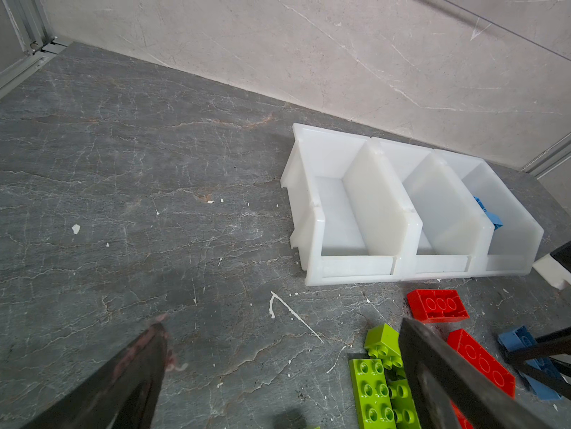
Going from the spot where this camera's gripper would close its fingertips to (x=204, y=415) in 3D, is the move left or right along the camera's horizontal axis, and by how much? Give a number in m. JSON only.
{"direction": "left", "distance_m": 0.061}

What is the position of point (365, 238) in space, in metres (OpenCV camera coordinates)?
(0.109, 0.030, 0.327)

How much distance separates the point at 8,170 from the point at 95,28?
0.311m

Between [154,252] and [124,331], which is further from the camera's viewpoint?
[154,252]

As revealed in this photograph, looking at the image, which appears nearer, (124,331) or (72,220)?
(124,331)

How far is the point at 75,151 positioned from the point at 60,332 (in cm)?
19.3

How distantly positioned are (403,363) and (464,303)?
311 mm

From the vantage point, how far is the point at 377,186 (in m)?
0.309

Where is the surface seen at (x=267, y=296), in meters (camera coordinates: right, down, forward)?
(-0.018, 0.079, 0.255)

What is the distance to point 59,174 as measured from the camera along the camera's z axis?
260 millimetres

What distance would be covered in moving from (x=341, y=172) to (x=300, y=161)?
12.3 cm

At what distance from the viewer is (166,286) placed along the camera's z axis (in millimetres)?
231

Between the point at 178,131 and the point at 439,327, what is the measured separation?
42.3cm

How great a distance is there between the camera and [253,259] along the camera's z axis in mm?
273

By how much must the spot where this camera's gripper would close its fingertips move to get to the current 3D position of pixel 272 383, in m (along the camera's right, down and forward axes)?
(-0.011, 0.089, 0.118)

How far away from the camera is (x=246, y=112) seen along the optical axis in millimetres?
423

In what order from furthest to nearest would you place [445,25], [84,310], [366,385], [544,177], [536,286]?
[544,177] > [445,25] > [536,286] > [366,385] > [84,310]

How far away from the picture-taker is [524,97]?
1.763 ft

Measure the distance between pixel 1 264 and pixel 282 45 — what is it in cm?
47.1

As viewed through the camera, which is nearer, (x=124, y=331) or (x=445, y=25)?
(x=124, y=331)

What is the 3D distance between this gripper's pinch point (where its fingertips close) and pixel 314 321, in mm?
171

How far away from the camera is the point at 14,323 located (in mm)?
187

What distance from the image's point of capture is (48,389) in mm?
174

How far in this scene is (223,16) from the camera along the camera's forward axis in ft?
1.326

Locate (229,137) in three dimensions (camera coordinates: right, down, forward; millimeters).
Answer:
(-87, -114, 374)

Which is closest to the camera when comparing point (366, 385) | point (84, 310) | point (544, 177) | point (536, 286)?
point (84, 310)

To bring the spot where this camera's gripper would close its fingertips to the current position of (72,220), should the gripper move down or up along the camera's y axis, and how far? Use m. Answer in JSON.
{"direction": "up", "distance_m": 0.042}
